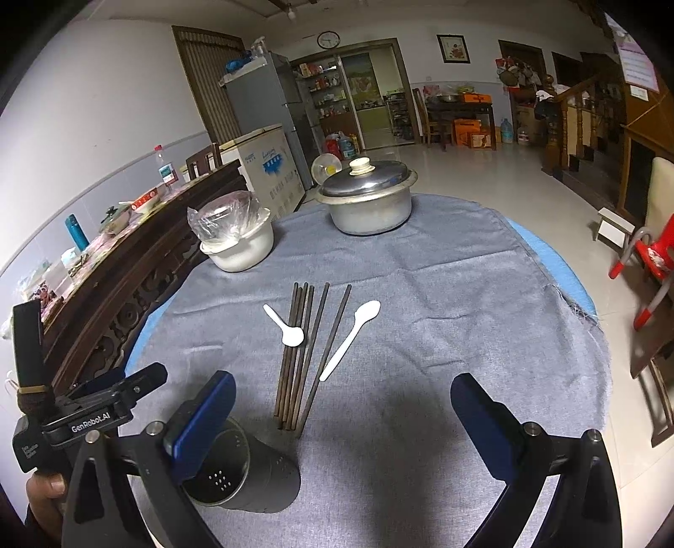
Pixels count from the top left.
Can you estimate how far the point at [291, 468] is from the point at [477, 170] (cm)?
It's about 303 cm.
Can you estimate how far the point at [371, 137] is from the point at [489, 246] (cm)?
It's about 480 cm.
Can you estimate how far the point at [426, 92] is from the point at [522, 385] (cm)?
It's about 454 cm.
